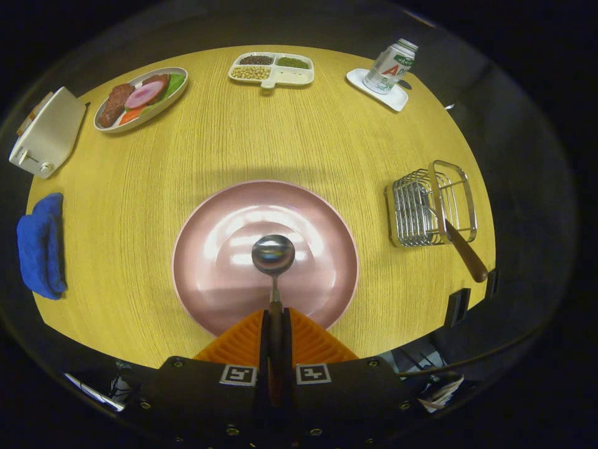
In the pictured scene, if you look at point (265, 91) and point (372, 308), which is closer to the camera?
point (372, 308)

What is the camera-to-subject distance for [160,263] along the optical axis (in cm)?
19.2

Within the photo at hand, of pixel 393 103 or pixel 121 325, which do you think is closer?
pixel 121 325

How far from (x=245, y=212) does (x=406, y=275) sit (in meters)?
0.233

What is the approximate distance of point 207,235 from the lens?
20.3 centimetres

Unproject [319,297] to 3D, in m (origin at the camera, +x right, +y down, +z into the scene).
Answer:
(0.024, 0.093, 0.215)

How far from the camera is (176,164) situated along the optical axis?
219mm

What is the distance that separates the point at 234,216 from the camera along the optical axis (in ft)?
0.700

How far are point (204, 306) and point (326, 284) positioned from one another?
0.452ft

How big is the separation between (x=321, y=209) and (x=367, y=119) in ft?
0.748

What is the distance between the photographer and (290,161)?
250 mm

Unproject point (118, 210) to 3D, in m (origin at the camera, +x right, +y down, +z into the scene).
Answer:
(-0.233, -0.025, 0.189)

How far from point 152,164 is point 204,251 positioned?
0.157 m

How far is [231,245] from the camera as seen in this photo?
0.687ft

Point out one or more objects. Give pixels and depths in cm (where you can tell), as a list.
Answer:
- pink plate (205,262): 19.9 cm
- wire cutlery holder (427,206)
- fork (451,227)
- blue cloth (40,244)
- spoon (273,255)
- white coaster (392,99): 33.1 cm

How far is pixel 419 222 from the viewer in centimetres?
21.4

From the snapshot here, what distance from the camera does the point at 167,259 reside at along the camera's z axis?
19.5cm

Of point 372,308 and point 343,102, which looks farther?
point 343,102
